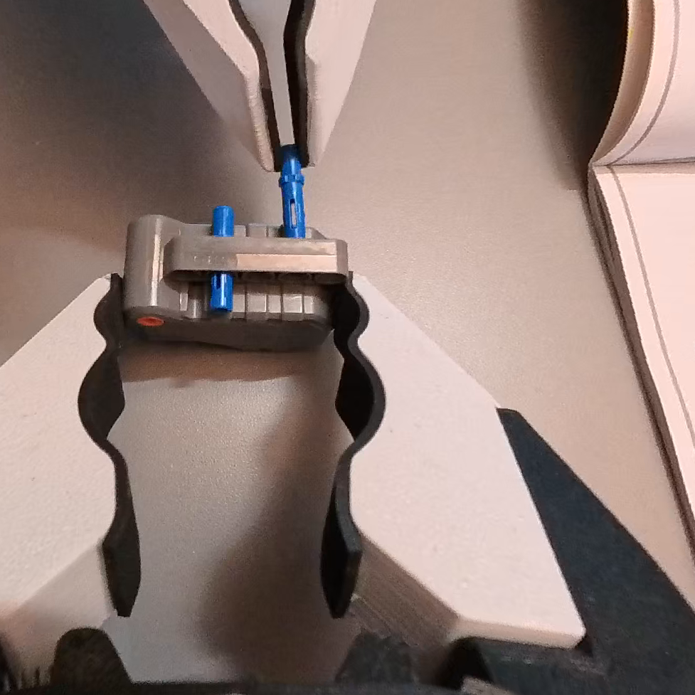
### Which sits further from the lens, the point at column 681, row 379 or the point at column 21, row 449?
the point at column 681, row 379

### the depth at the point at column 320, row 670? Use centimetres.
13.6 centimetres, roughly.

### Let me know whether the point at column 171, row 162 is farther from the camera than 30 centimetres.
no

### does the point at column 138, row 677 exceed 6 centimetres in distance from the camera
yes

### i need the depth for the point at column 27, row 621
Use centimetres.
5.8 centimetres.

